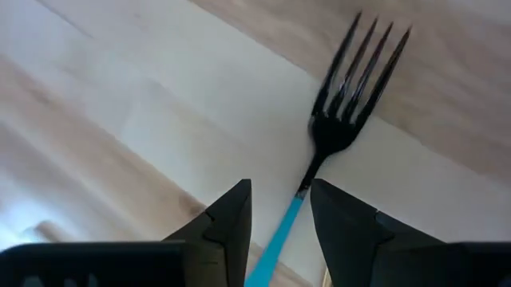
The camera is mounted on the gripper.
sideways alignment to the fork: 2.5 cm to the right
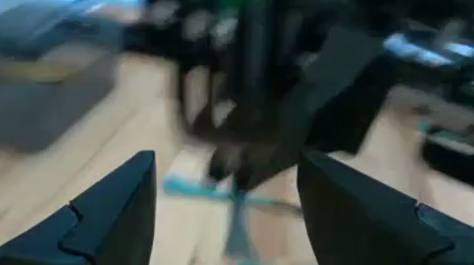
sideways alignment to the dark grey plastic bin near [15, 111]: 16.6 cm to the left
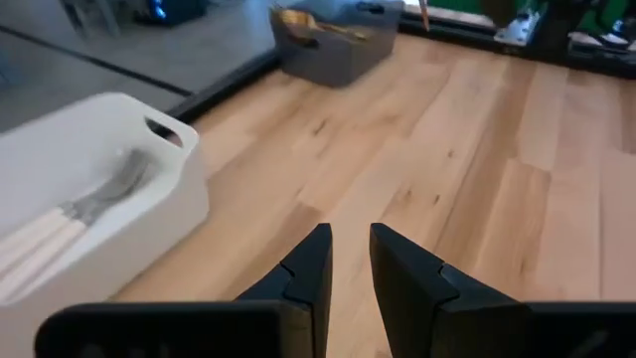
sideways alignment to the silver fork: 25.2 cm to the left
